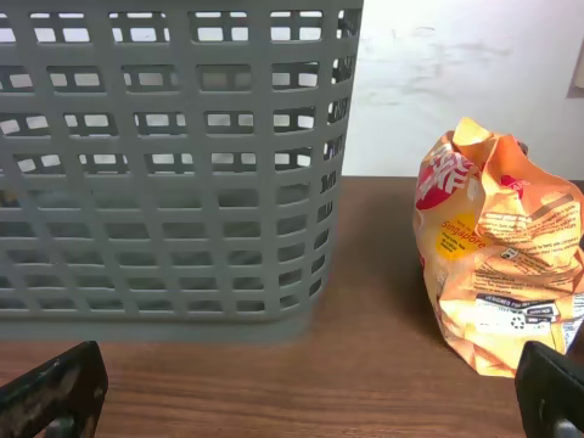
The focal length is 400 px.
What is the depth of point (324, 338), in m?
0.327
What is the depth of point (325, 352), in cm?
31.4
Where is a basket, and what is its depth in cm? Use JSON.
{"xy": [139, 117], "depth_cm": 20.8}
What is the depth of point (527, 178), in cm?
24.9
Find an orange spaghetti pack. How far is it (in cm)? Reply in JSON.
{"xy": [498, 212], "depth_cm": 24.8}
